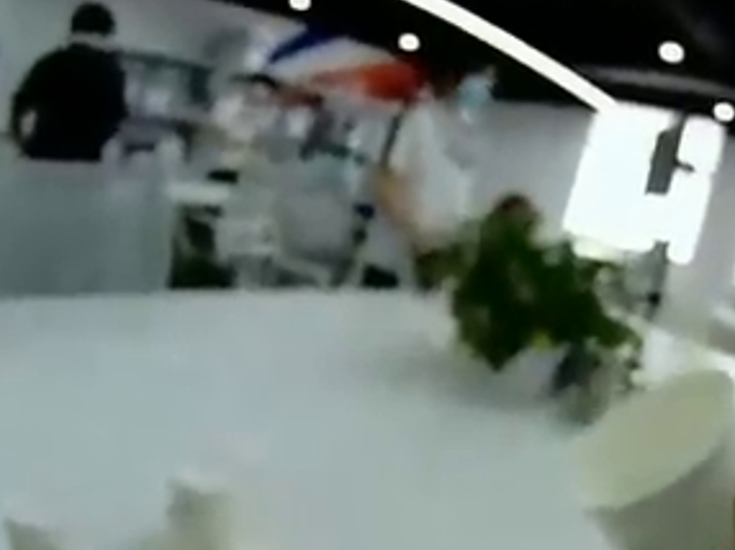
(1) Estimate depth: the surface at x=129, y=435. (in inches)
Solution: 22.5 inches.
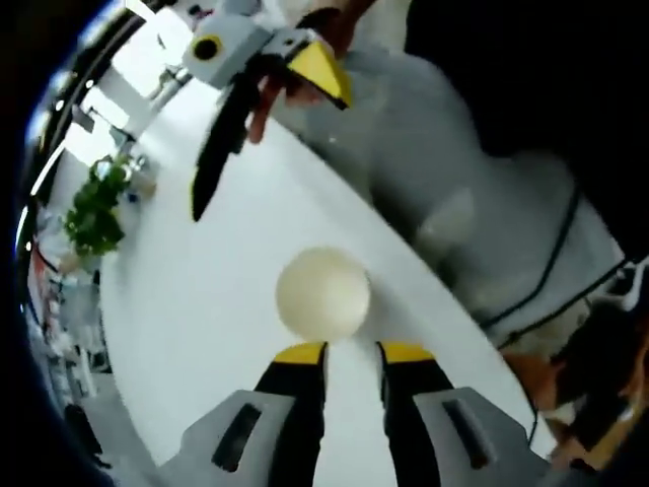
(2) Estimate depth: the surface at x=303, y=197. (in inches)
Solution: 12.0 inches.
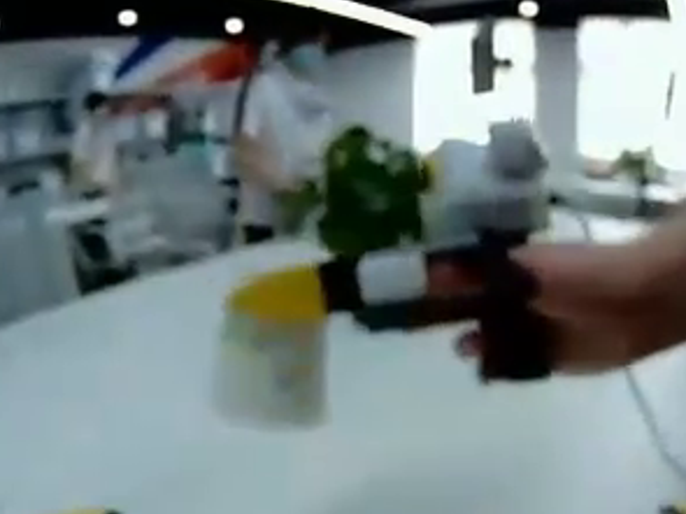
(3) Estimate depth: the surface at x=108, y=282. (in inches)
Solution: 104.5 inches.
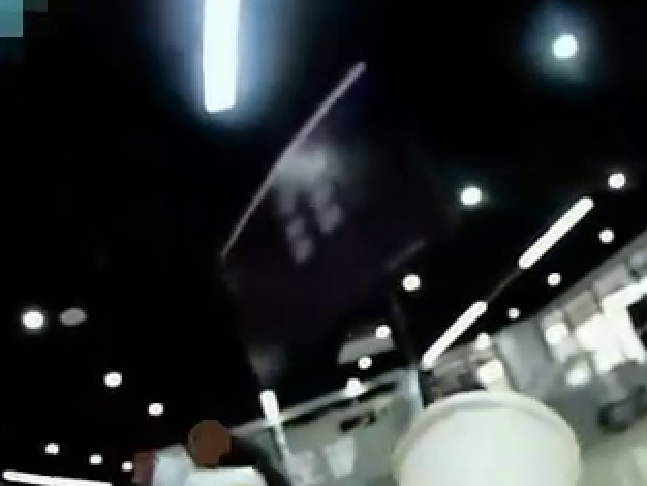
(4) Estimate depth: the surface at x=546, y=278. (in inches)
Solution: 191.0 inches.
